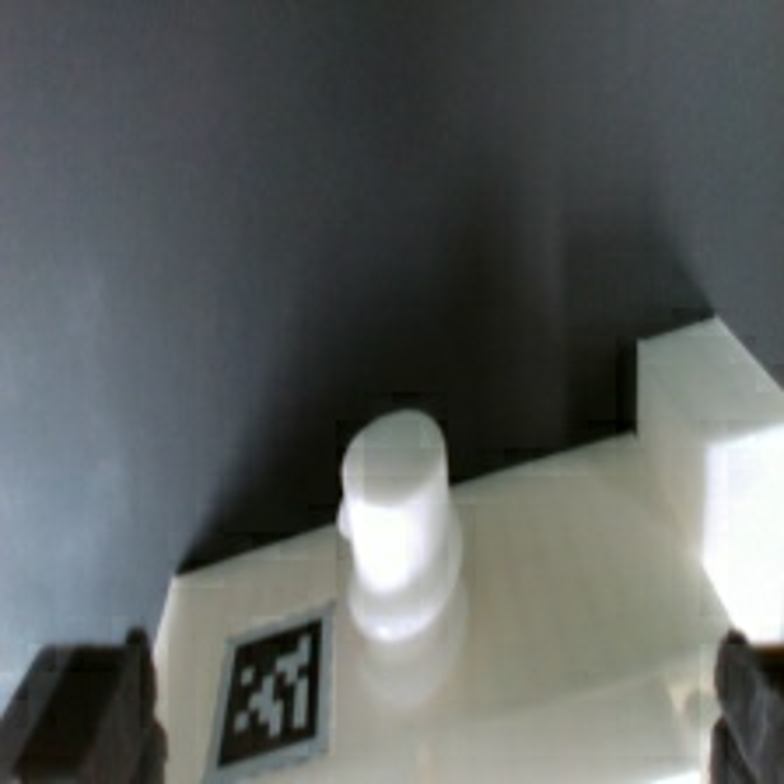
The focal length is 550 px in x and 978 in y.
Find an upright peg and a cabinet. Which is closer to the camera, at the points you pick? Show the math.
Upright peg: pixel (397, 526), depth ≈ 9.8 cm
Cabinet: pixel (561, 526), depth ≈ 12.7 cm
Depths: 9.8 < 12.7
Answer: upright peg
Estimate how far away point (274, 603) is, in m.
0.131
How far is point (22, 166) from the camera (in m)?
0.116
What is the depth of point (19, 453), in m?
0.132
